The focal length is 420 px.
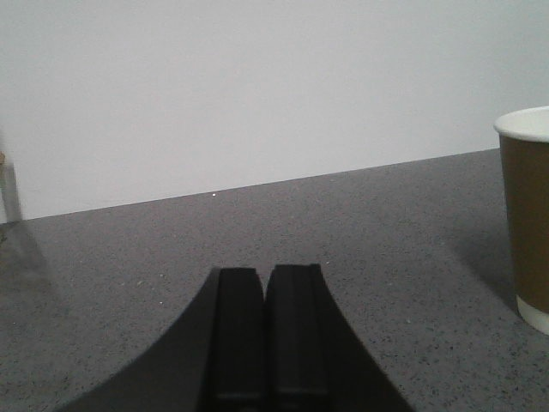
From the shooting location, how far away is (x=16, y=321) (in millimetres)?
390

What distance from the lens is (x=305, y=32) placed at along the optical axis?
599 millimetres

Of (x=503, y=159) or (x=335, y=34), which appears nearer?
(x=503, y=159)

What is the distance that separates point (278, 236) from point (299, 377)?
1.319 feet

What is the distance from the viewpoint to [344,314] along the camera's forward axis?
32.3 centimetres

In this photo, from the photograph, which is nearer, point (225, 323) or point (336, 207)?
point (225, 323)

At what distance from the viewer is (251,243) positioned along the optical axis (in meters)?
0.47

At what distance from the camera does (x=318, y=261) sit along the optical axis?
1.331 ft

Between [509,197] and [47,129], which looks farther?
[47,129]

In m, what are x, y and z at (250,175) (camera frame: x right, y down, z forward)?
(-0.020, -0.019, 0.668)

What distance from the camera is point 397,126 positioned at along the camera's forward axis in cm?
63.9

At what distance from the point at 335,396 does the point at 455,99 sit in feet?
2.09

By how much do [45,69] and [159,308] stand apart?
17.28 inches

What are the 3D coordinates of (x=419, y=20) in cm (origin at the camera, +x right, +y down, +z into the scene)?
(21.6, -23.2, 59.1)

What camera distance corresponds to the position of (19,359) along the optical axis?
33.5 centimetres

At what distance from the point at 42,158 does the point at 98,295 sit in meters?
0.35

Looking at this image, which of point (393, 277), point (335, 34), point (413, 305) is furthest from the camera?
point (335, 34)

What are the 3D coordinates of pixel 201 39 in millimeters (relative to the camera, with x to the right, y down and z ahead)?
(-89, -210, 605)

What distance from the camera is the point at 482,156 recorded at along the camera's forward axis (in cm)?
62.4

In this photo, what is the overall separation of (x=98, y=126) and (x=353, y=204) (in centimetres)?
40.0

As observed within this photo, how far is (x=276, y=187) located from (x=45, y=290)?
1.087 feet

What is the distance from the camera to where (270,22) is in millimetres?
596

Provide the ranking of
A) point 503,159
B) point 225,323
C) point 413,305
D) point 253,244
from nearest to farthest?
point 225,323, point 503,159, point 413,305, point 253,244
